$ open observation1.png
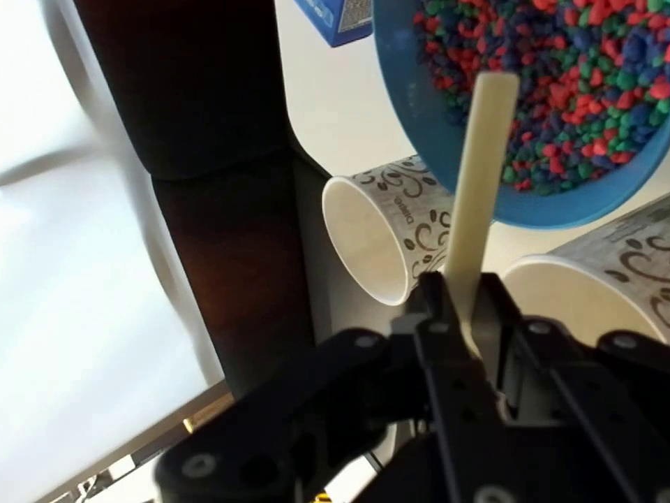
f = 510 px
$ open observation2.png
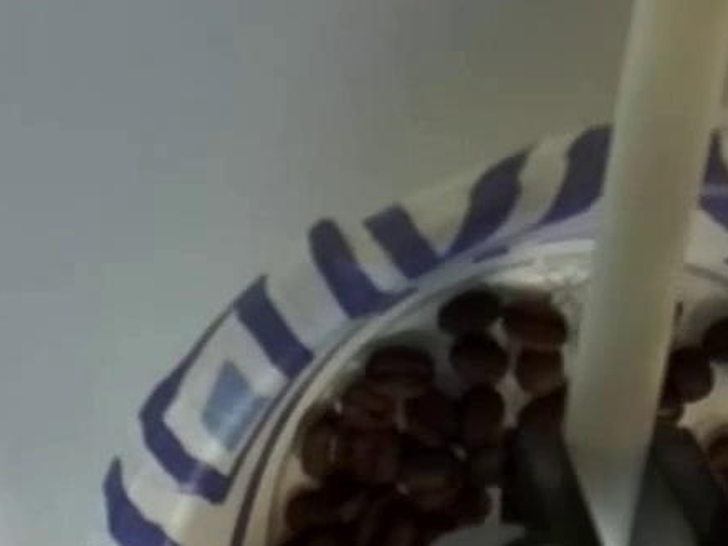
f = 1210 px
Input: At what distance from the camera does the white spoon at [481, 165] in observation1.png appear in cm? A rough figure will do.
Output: About 14 cm.
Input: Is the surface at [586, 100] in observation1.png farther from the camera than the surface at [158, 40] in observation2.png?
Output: Yep.
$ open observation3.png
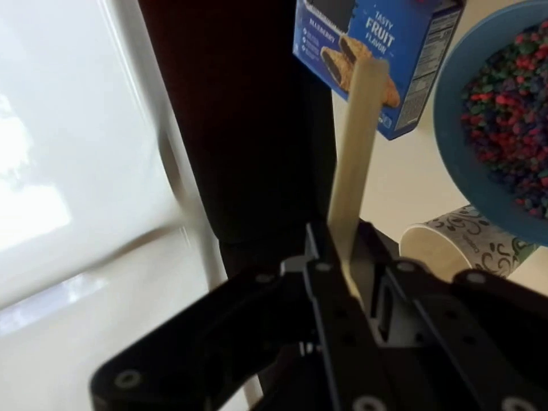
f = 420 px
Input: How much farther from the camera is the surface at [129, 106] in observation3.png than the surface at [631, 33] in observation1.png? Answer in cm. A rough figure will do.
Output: 92 cm.
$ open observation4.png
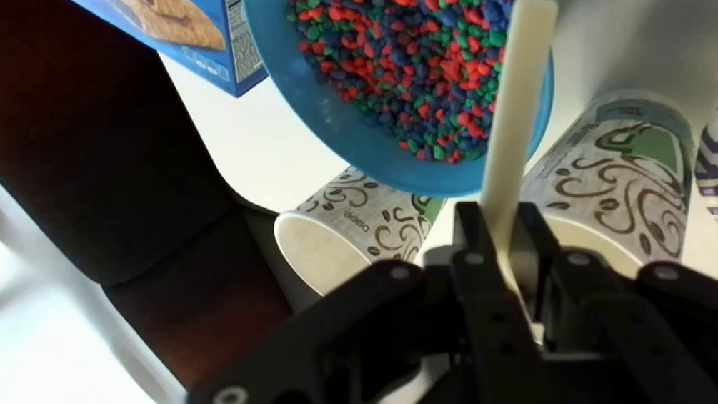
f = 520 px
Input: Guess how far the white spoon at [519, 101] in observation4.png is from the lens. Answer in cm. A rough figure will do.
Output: About 14 cm.
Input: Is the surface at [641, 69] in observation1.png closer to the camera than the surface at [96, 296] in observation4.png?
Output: Yep.
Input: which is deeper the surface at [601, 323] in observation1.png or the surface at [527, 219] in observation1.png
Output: The surface at [527, 219] in observation1.png.
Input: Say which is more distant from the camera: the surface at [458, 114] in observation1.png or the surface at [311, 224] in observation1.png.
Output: The surface at [311, 224] in observation1.png.
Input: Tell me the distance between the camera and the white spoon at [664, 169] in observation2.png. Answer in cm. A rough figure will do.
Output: About 14 cm.
